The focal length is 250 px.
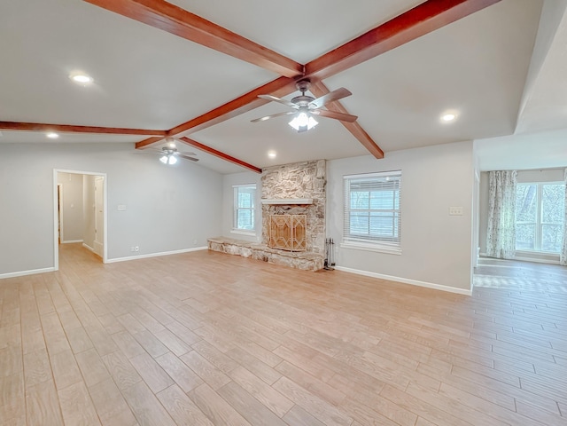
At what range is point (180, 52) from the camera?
229cm

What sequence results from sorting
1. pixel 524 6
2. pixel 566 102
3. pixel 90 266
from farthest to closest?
pixel 90 266 → pixel 566 102 → pixel 524 6

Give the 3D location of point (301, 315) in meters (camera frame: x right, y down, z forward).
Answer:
(0.24, 1.33, 3.26)

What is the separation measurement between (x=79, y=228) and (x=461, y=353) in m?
11.4

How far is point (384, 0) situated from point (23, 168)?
6.78 meters

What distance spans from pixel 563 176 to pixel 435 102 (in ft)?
19.1

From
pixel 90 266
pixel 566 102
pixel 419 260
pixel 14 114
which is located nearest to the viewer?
pixel 566 102

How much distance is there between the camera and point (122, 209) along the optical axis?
6273 mm

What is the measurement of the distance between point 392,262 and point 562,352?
97.2 inches

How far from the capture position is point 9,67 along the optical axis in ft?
7.32

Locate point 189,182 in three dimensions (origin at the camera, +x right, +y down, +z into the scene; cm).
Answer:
(-285, -92, 758)

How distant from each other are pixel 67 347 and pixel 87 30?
2.88 metres

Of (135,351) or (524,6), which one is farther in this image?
(135,351)

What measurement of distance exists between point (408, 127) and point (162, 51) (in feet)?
11.2

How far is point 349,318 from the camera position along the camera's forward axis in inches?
125

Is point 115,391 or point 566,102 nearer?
point 115,391

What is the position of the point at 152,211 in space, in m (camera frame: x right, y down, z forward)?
(-3.56, -0.04, 6.82)

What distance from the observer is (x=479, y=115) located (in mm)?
3301

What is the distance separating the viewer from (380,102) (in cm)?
326

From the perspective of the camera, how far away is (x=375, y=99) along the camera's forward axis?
321 cm

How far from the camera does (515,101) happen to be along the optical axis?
2920 mm

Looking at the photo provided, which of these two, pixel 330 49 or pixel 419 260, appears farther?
pixel 419 260

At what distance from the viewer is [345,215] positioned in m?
5.54
